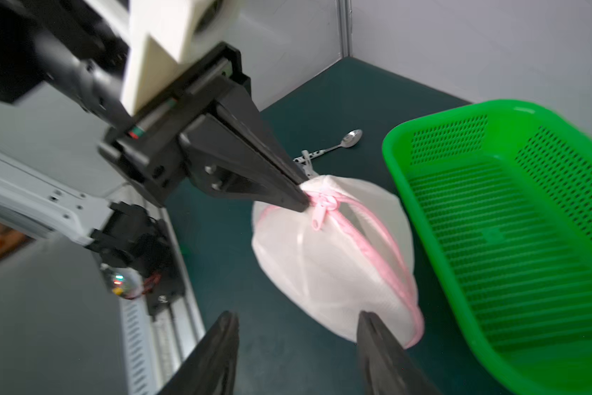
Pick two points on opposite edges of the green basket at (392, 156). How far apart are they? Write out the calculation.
Physical size ≈ 39.8 cm
Edge pixels: (503, 99), (503, 385)
Size in pixels = 385 − 99 = 286 px
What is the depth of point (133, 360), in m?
0.40
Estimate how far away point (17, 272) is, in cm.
58.9
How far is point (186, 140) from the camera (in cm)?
12.9
